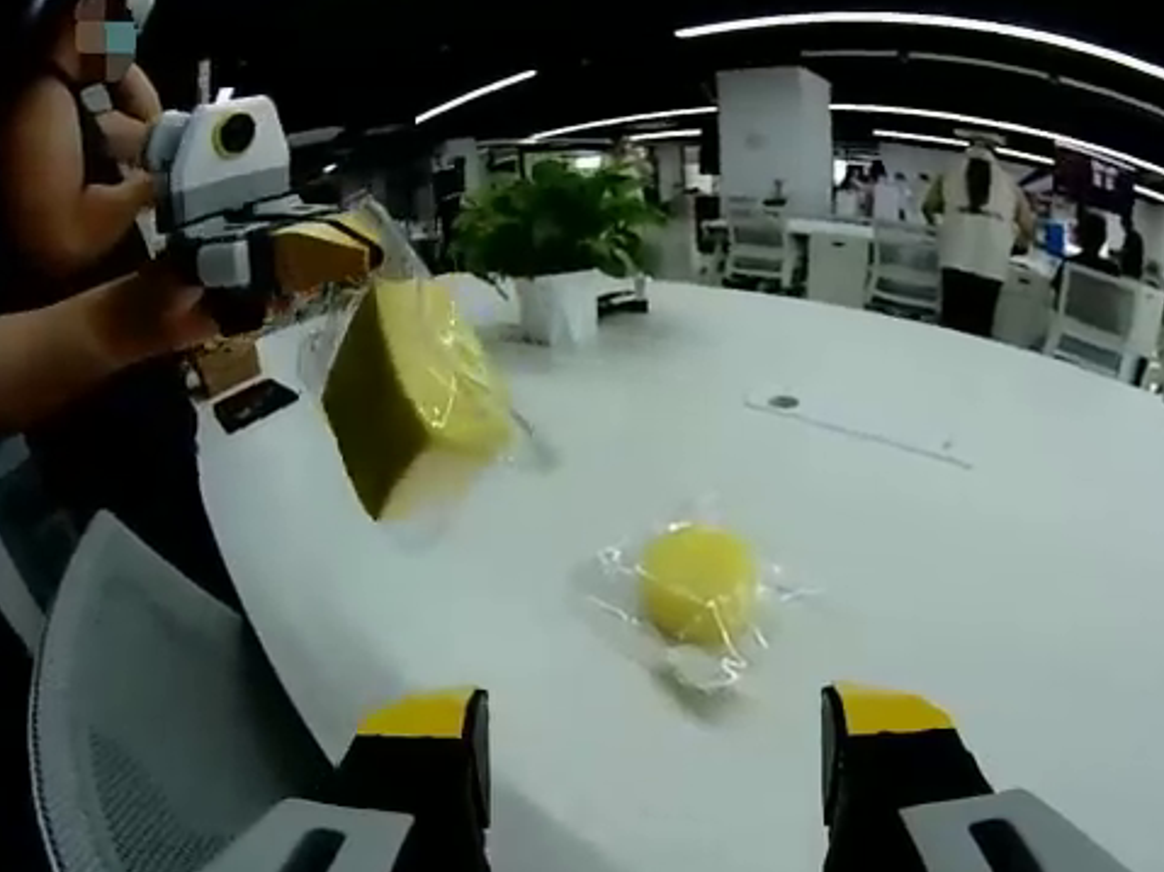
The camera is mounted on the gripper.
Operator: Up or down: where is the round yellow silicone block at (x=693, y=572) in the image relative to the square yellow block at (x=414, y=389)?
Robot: down
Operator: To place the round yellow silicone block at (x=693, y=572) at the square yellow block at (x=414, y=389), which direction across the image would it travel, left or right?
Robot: left
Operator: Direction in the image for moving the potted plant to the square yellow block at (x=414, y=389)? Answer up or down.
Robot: down
